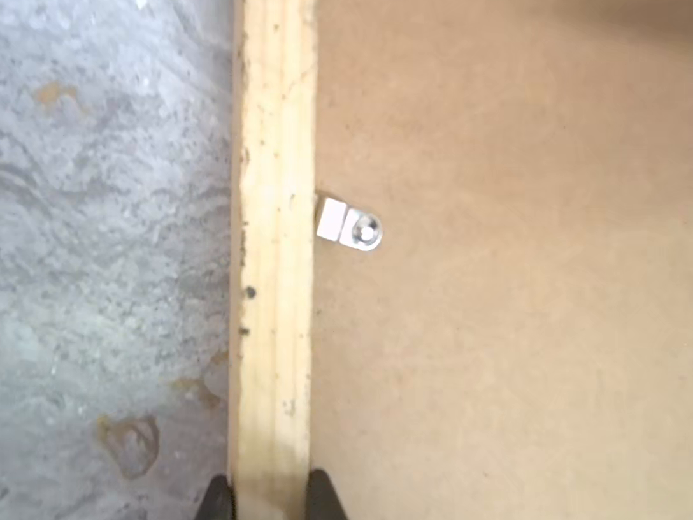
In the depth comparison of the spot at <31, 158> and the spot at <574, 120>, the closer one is the spot at <31, 158>.
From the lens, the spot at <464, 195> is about 0.112 meters away.
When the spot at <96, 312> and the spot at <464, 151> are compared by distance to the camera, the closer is the spot at <96, 312>.
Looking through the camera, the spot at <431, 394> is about 0.115 meters away.
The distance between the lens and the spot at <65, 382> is 0.087 meters.
